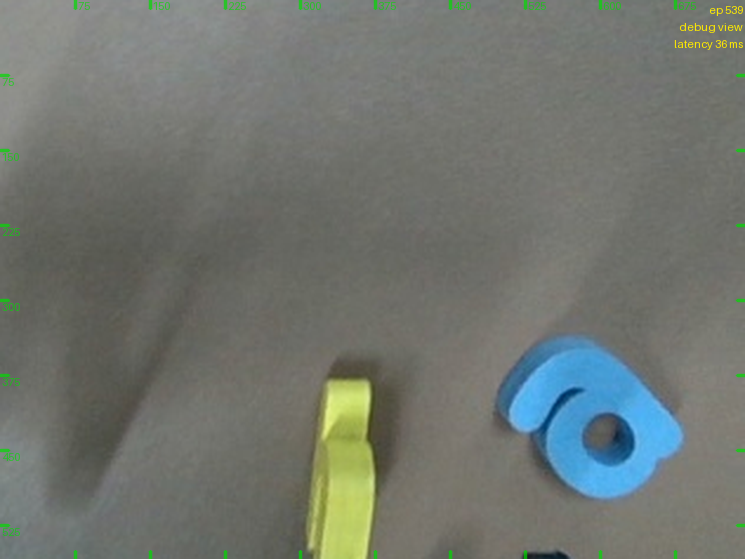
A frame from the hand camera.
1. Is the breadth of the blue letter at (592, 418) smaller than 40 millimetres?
yes
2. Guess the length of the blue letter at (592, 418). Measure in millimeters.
35 millimetres
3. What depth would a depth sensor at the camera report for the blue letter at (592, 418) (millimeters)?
181 millimetres
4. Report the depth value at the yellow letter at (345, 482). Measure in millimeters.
158 millimetres
